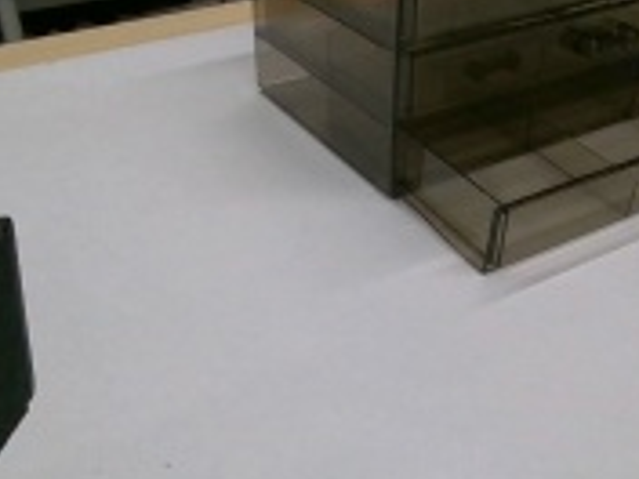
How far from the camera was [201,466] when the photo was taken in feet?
0.771

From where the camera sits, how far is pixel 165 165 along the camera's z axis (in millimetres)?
379

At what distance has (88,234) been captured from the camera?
0.333 metres

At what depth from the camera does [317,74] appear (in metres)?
0.376

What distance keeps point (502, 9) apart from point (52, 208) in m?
0.212

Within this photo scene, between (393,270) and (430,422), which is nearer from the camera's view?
(430,422)

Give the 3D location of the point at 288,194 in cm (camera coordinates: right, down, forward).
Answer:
(-1.3, -2.0, 35.6)

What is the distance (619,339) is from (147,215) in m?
0.198

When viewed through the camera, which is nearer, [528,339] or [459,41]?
[528,339]

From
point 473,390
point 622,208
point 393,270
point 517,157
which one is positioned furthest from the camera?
point 517,157

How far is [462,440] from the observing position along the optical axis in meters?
0.240

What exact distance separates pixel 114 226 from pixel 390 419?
15.3cm

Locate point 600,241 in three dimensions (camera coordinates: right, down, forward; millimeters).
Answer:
(118, 1, 324)

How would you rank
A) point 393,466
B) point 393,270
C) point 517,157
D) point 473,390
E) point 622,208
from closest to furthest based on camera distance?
point 393,466
point 473,390
point 393,270
point 622,208
point 517,157

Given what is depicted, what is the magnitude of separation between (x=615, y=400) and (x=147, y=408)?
151 mm

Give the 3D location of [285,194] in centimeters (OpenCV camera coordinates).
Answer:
(-1.5, -2.0, 35.6)

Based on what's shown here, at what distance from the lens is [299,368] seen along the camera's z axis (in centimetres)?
26.7

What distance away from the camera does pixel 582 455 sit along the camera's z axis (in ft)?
0.769

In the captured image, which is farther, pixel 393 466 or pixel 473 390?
pixel 473 390

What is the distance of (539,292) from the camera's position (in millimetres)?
298

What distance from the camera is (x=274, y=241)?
0.327m

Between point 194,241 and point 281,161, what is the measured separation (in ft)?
0.239

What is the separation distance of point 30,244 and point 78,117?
11.3 centimetres
